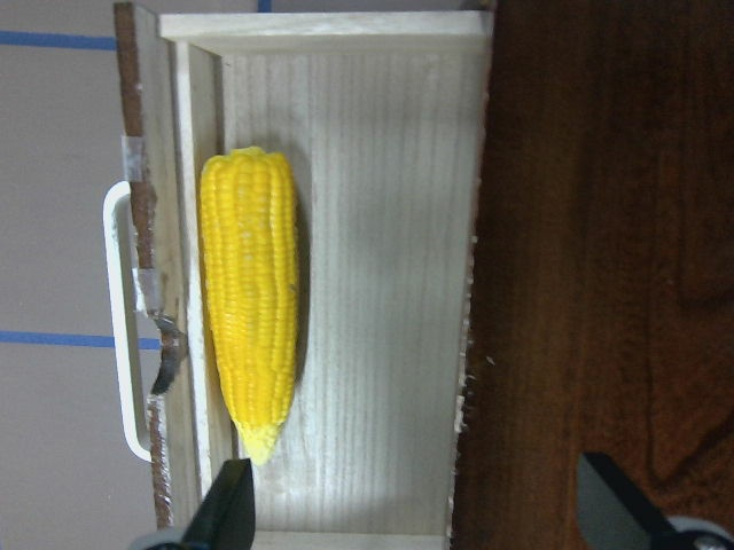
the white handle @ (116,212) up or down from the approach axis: up
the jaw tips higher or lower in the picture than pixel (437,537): higher
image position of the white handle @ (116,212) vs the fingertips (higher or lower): higher
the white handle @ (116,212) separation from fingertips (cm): 21.3
